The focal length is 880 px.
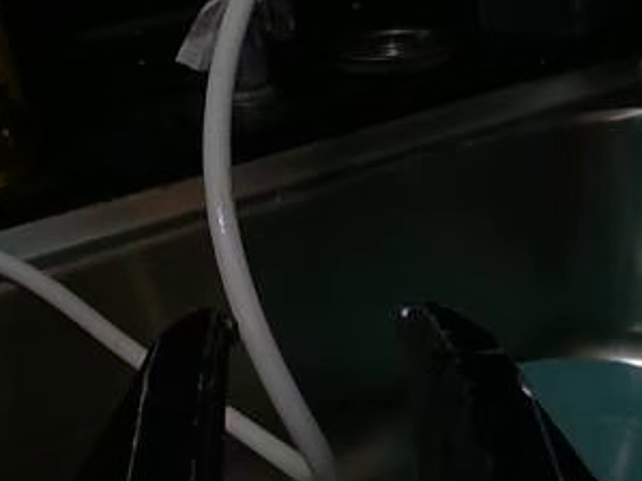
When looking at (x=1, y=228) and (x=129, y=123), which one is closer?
(x=1, y=228)

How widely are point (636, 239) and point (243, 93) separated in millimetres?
259

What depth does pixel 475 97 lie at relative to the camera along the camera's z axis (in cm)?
53.1

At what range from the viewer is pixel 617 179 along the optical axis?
55.5 cm

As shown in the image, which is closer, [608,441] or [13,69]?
[13,69]

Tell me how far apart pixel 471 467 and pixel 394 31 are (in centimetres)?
53.1

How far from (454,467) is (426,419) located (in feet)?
0.039

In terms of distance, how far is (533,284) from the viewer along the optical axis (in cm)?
56.3

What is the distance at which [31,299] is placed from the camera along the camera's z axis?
16.42 inches

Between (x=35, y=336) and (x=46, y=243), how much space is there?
0.045 meters

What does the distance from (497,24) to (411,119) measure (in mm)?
138

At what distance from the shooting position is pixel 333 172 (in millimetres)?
481

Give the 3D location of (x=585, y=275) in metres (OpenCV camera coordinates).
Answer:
(0.164, 0.022, 0.575)

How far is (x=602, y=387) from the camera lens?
574 mm

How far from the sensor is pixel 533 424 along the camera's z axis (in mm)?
81

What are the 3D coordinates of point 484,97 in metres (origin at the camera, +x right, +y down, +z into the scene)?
(0.094, -0.084, 0.533)

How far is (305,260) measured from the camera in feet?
1.573

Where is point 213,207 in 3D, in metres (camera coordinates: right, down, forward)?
(-0.040, -0.013, 0.327)

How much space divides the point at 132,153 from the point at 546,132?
9.40 inches

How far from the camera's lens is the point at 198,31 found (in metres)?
0.479
